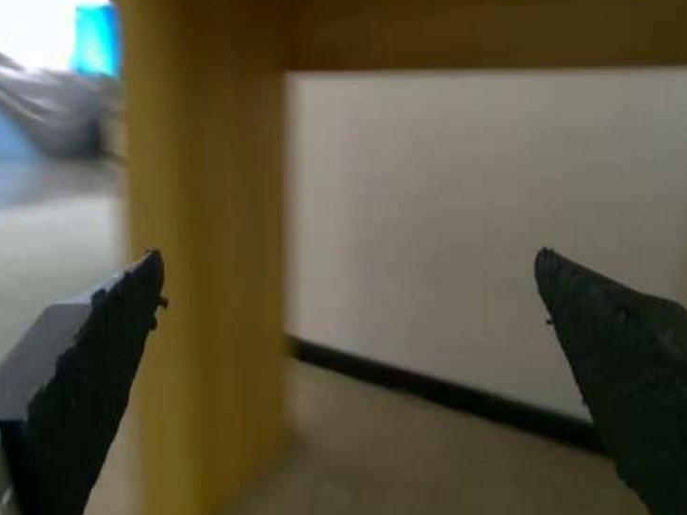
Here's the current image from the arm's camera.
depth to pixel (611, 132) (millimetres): 841
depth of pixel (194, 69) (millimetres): 634
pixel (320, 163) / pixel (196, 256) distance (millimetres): 481
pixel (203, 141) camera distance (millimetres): 668
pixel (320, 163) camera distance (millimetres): 1105
